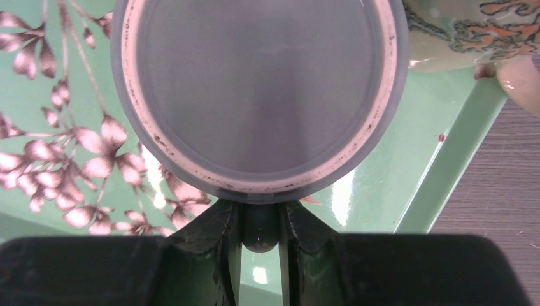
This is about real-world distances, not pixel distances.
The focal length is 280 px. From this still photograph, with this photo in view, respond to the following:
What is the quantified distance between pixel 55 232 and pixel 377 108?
0.24 metres

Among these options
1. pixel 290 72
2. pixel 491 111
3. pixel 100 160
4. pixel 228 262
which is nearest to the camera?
pixel 228 262

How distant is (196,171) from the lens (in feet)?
0.35

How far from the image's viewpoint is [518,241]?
0.694 feet

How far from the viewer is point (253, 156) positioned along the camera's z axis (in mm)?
108

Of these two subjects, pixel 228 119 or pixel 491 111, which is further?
pixel 491 111

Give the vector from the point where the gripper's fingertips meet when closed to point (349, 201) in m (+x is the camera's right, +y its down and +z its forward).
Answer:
(0.063, 0.015, 0.051)

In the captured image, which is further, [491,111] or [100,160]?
[100,160]

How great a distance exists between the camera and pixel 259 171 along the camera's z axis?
109 mm

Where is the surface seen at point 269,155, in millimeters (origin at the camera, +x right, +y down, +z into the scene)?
(1, 0, 108)

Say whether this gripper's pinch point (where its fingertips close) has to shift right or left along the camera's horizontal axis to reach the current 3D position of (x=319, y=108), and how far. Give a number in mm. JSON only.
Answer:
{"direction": "right", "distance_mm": 23}

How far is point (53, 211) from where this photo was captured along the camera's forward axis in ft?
0.68

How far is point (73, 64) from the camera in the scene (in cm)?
17.4

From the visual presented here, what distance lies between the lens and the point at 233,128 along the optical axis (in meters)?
0.11

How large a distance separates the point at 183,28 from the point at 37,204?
0.640 feet

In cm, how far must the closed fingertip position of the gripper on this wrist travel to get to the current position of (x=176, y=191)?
8.0

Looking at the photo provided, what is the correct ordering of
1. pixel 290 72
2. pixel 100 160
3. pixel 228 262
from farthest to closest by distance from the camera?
pixel 100 160
pixel 290 72
pixel 228 262

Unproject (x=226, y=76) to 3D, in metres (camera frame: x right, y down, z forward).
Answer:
(-0.015, -0.030, 0.102)

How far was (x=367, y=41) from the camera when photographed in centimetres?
10.0

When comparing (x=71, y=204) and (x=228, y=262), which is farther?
(x=71, y=204)

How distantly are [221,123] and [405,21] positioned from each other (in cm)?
7.6

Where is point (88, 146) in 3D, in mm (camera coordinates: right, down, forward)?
(-124, -7, 190)

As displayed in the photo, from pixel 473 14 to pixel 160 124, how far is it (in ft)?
0.38

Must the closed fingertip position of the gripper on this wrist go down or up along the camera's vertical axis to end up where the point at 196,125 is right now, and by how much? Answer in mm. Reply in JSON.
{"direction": "up", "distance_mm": 30}

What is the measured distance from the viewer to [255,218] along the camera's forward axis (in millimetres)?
118

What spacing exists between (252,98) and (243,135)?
14mm

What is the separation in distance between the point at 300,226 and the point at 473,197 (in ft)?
0.60
